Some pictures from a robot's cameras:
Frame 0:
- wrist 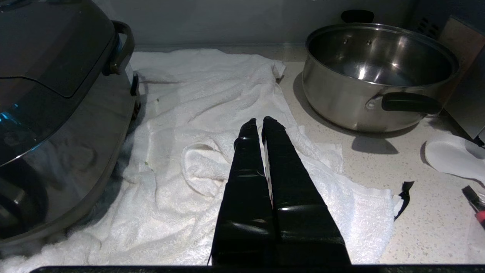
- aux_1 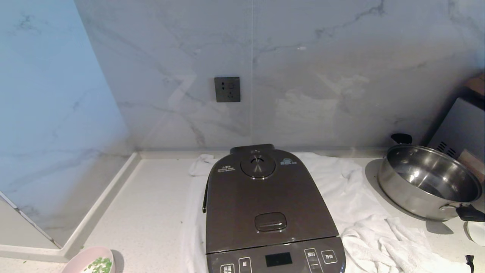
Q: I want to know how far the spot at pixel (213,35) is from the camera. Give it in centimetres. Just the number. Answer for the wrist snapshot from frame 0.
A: 62.8
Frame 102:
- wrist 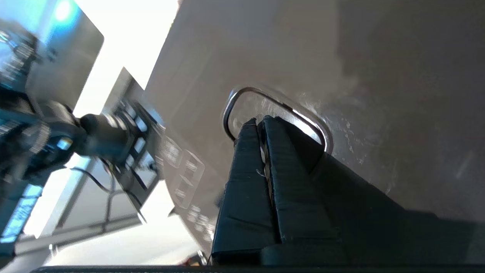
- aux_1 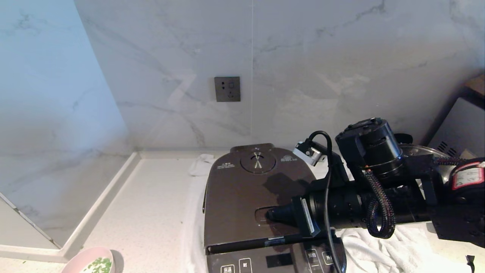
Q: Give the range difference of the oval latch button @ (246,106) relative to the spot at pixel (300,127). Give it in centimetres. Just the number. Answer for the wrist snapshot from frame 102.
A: 2.3
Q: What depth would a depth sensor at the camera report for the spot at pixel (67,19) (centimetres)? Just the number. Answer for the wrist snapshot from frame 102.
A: 86.8
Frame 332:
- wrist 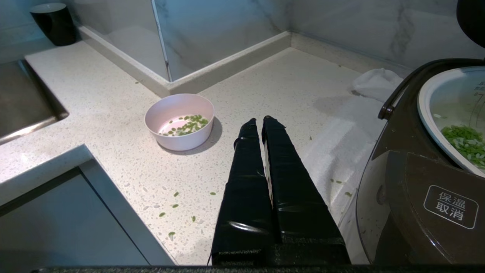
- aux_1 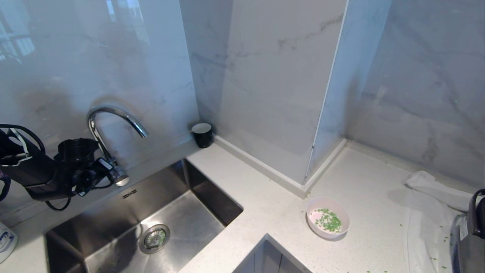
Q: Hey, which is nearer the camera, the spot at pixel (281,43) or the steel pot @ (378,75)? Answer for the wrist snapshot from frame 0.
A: steel pot @ (378,75)
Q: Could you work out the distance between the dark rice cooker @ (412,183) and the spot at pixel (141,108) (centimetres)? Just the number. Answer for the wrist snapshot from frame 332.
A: 48.2
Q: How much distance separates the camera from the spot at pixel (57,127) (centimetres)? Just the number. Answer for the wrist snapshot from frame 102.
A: 37.1
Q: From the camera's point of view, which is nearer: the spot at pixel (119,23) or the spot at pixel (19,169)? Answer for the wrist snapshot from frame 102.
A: spot at pixel (19,169)
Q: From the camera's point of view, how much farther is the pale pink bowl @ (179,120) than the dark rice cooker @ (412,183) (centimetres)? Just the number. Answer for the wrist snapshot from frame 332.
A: 33.2
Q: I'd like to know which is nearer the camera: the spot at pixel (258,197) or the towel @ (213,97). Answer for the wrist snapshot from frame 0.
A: spot at pixel (258,197)
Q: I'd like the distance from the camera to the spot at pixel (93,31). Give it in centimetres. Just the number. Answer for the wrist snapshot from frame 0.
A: 31.8
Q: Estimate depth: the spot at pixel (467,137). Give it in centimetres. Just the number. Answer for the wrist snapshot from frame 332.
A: 29.1
